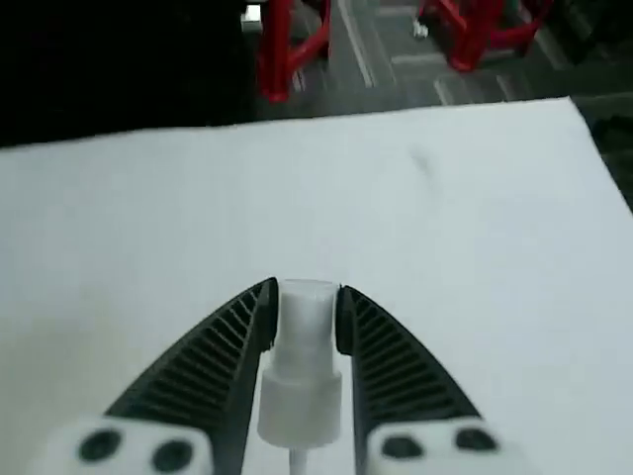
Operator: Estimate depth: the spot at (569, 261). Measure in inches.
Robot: 15.9 in
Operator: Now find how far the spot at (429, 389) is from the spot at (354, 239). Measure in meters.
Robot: 0.298 m
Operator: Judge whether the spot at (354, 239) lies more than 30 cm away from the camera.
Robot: yes
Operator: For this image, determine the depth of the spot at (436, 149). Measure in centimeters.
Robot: 44.6 cm
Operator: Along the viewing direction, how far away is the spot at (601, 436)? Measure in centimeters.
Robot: 33.3 cm
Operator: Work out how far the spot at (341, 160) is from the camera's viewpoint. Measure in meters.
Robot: 0.426 m
